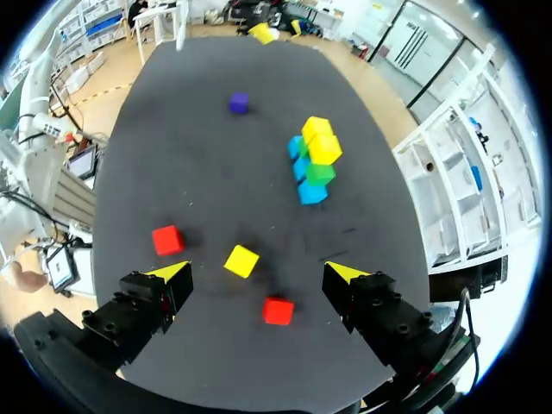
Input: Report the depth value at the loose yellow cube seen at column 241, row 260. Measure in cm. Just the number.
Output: 20.7
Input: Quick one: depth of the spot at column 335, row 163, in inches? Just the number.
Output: 13.0
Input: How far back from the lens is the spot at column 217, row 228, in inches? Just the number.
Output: 9.6
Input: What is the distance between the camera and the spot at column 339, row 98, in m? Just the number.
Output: 0.425
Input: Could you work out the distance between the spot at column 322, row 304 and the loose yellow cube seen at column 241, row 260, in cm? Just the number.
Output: 14.5
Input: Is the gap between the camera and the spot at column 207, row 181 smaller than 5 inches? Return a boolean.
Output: False
